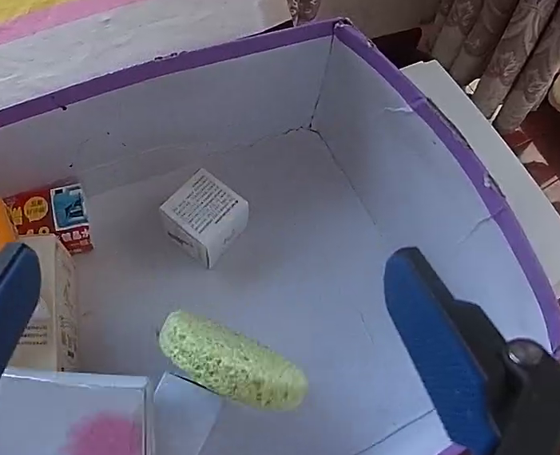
Compute the depth difference, point x=186, y=11 minus point x=207, y=350. In mm, please. Return JSON. -> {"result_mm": 54}
What's the camera's distance to point x=442, y=6? In mm, please. Return JSON. -> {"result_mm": 952}
Compute the norm of the vector from point x=207, y=350 to point x=442, y=6. In mm, please. Return JSON. -> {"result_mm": 972}
What's the camera depth reading for point x=462, y=174? In mm, please. Return JSON. -> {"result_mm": 262}
Say how far point x=186, y=11 is from point x=399, y=126. In mm, please. Return JSON. -> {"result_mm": 153}
Under 500 mm from the camera, point x=399, y=126? Return JSON. -> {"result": true}
depth from camera for point x=338, y=330
In mm, please. Return JSON. -> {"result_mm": 319}
